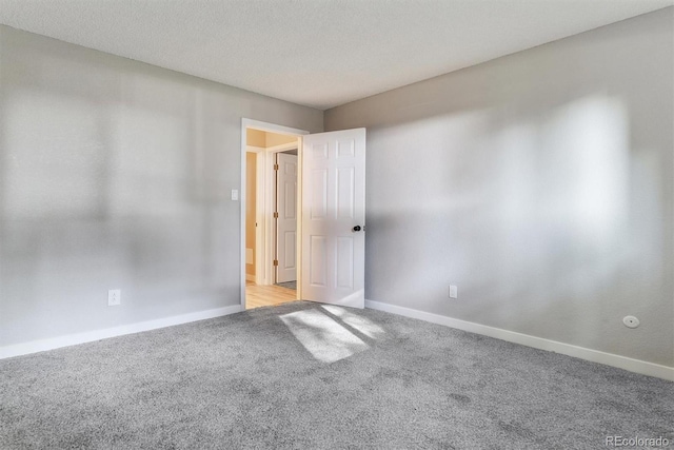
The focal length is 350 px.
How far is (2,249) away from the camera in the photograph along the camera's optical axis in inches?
102

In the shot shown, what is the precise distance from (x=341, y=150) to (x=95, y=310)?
291cm

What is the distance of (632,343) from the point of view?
96.2 inches

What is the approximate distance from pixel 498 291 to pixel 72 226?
11.9 feet

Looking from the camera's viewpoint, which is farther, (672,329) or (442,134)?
(442,134)

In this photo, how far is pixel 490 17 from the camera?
2.45m

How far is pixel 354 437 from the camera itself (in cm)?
164

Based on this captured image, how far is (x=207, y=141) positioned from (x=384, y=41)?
2.01 meters

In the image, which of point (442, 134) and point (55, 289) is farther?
point (442, 134)

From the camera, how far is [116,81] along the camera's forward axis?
3.07 meters

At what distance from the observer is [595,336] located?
2.59m

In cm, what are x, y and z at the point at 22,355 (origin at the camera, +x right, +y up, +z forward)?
(-234, -97, 262)

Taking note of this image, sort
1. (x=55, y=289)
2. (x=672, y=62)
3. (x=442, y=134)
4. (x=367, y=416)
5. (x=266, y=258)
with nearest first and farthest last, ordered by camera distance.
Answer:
1. (x=367, y=416)
2. (x=672, y=62)
3. (x=55, y=289)
4. (x=442, y=134)
5. (x=266, y=258)

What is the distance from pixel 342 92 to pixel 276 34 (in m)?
1.43

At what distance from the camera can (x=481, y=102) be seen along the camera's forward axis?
3201mm

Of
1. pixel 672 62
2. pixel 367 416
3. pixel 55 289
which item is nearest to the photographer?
pixel 367 416

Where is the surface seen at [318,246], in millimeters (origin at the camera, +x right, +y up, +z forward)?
(-230, -263, 4387)

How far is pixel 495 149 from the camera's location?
3113 millimetres

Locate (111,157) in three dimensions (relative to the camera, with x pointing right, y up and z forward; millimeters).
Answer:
(-1947, 581, 3031)

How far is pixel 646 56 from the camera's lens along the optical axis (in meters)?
2.40

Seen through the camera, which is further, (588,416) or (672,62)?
(672,62)

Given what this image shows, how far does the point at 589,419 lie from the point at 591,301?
42.5 inches

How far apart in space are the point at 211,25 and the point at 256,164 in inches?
127
